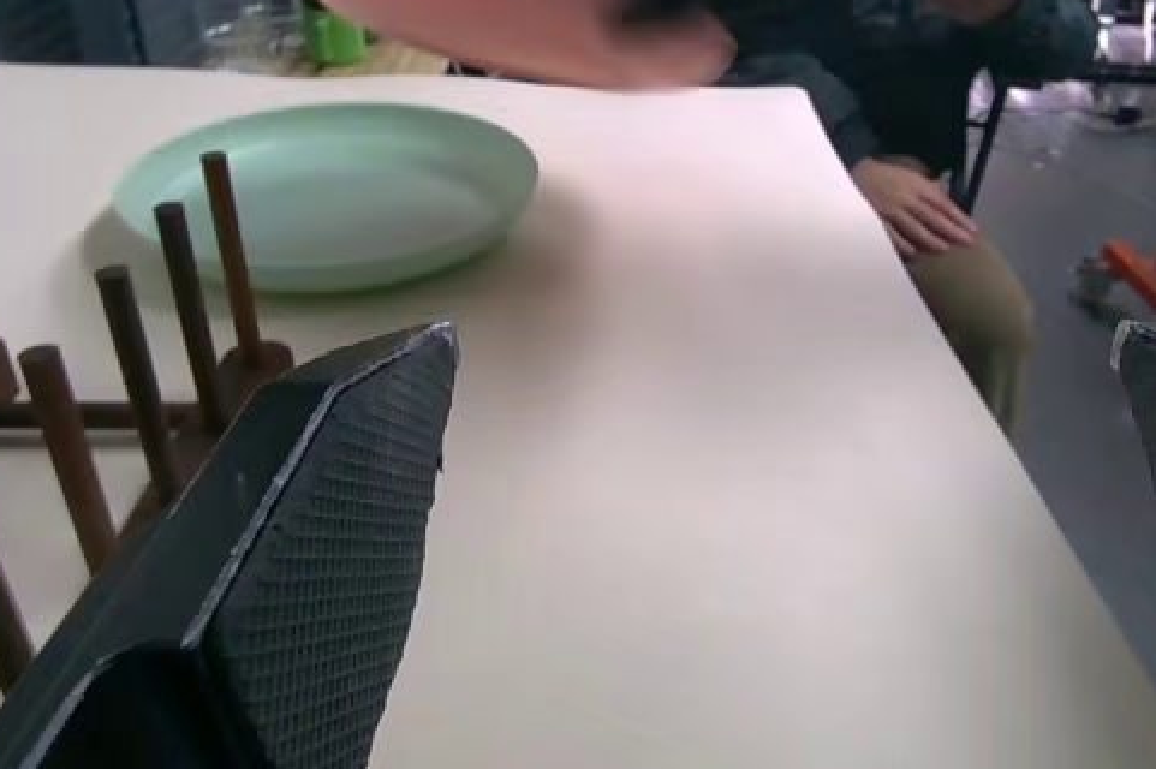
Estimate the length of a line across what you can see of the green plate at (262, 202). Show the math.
Actual size ≈ 19.5 cm
Opposite edges: (116, 210), (534, 189)
Size in the image = √((534 − 116)² + (210 − 189)²) = 419 px
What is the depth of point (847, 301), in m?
0.442
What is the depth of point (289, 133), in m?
0.567
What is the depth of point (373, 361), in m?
0.083
